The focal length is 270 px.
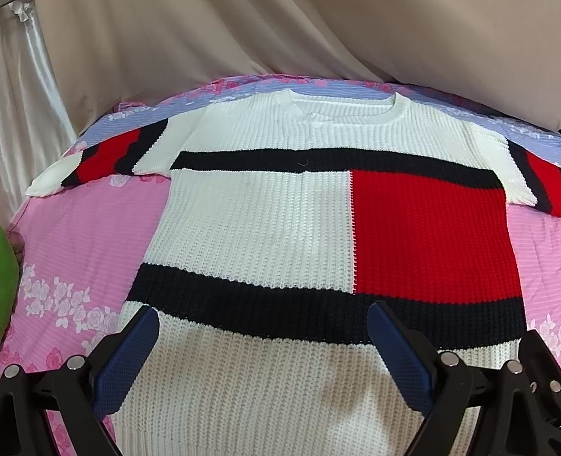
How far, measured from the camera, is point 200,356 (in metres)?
0.201

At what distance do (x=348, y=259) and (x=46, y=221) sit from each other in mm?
472

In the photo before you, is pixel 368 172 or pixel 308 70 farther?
pixel 308 70

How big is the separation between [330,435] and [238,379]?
0.089 meters

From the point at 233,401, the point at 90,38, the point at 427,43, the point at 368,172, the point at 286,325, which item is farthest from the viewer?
the point at 90,38

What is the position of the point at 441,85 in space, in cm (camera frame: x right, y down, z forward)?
(37.4, -32.3, 46.0)

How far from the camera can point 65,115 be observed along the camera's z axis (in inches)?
22.78

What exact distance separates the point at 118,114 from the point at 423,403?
760 mm

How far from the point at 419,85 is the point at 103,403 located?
2.334 ft

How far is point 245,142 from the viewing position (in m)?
0.390

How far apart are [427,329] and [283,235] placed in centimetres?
17.3

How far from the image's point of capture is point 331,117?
1.374ft

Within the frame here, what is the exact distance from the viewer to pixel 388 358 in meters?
0.091

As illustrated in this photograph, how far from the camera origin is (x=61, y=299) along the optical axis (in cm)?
24.0

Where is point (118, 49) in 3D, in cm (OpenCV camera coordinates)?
(-42.2, -48.5, 49.2)

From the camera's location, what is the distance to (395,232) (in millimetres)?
272

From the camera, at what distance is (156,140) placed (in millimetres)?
425

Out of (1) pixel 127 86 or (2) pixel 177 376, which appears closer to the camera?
(2) pixel 177 376

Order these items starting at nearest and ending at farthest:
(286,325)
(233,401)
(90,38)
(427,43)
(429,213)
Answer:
(233,401), (286,325), (429,213), (427,43), (90,38)

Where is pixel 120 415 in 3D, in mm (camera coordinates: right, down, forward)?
(-139, 168, 160)

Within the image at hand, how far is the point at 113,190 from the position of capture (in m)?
0.350

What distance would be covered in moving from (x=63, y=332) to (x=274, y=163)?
348 mm

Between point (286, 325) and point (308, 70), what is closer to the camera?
point (286, 325)
